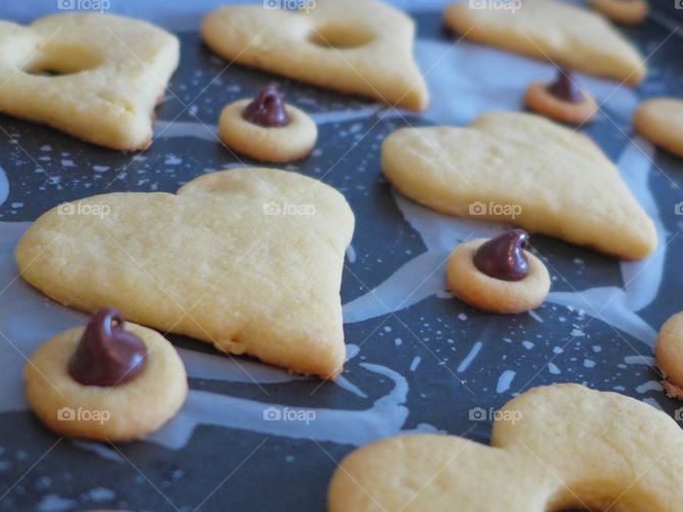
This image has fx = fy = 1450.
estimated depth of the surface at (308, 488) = 23.6 centimetres
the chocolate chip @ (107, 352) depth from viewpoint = 23.4 centimetres
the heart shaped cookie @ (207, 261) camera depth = 26.3 centimetres
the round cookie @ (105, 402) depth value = 23.3 centimetres
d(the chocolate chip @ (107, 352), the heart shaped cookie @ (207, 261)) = 3.4 centimetres
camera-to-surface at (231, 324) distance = 25.4 centimetres
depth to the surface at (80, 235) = 26.1 centimetres
